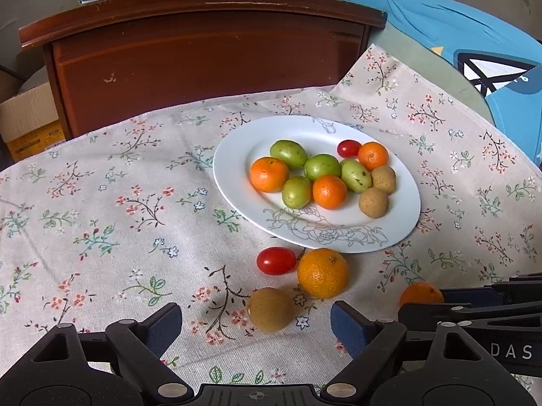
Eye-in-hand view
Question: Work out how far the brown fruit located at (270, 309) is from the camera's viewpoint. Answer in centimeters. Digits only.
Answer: 16.1

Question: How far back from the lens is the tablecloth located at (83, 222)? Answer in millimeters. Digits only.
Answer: 218

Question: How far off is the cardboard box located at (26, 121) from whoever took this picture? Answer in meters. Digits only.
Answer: 0.322

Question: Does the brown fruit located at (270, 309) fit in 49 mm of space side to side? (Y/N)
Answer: Y

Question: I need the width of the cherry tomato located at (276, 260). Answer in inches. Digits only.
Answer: 0.8

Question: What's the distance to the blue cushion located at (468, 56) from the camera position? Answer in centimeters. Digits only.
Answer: 23.3

